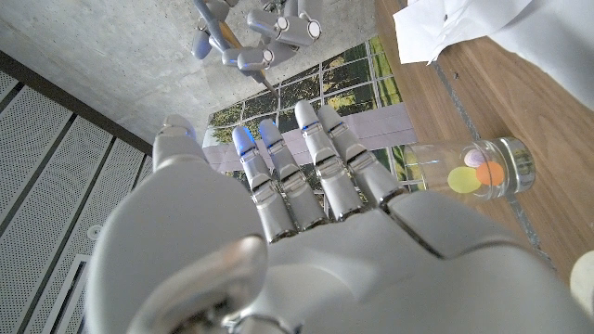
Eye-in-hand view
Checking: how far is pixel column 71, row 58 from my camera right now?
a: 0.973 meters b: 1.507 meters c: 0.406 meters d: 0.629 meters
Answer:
a
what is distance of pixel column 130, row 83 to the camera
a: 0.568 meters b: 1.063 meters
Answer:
b
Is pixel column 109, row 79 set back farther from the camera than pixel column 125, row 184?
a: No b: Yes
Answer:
a
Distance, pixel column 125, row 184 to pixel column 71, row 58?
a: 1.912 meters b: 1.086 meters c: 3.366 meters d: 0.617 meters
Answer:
d
